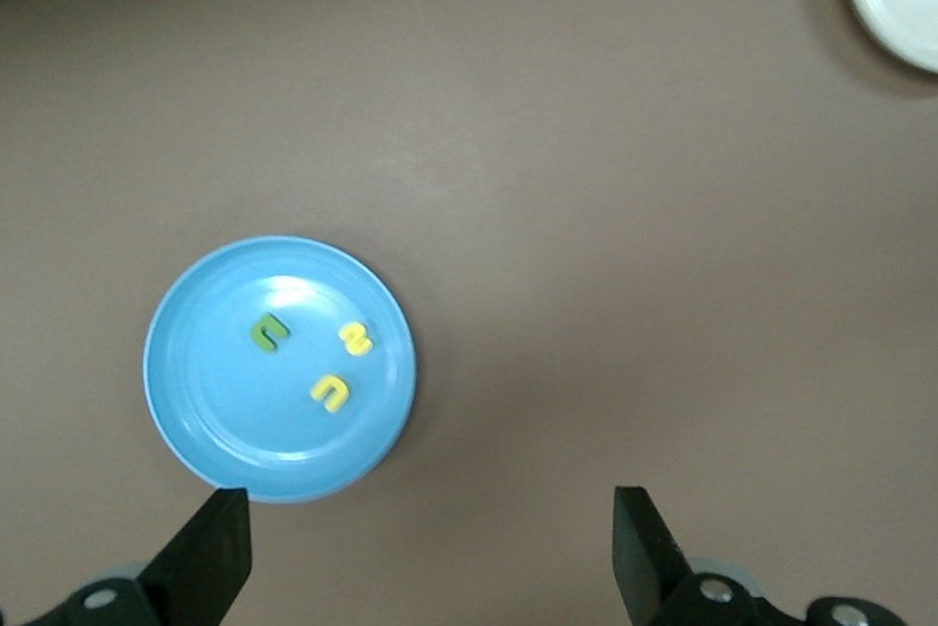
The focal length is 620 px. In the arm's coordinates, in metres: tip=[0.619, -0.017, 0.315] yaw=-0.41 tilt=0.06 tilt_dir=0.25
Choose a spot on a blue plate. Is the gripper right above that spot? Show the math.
Blue plate: pixel (279, 359)
Where the gripper would land: (443, 324)
Error right in the image ≈ -0.125 m
Error up in the image ≈ -0.021 m
Image right, in the arm's axes = (cos(yaw), sin(yaw)) = (cos(-0.41), sin(-0.41)) = (0.917, -0.399)
Image up, in the arm's axes = (-sin(yaw), cos(yaw)) = (0.399, 0.917)
Move = error right × image right + error up × image up = -0.125 × (0.917, -0.399) + (-0.021) × (0.399, 0.917) = (-0.123, 0.031) m
Target = tip + move = (0.619, -0.017) + (-0.123, 0.031) = (0.496, 0.014) m
Distance to move = √((-0.123)² + 0.031²) = 0.127 m
Lined up (within 0.02 m)? 0.127 ≥ 0.02, so no
